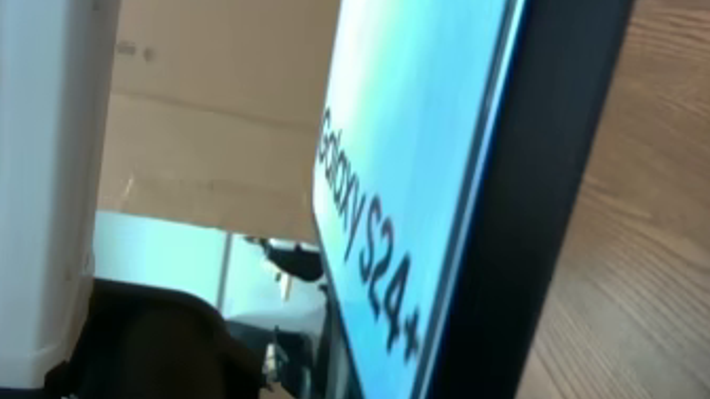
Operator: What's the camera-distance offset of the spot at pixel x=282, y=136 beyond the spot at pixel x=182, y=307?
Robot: roughly 0.535m
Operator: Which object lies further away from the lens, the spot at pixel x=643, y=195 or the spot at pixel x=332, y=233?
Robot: the spot at pixel x=643, y=195
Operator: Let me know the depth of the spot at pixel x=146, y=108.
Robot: roughly 0.830m
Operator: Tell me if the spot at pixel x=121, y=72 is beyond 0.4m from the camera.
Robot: yep
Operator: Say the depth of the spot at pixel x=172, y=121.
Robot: roughly 0.837m
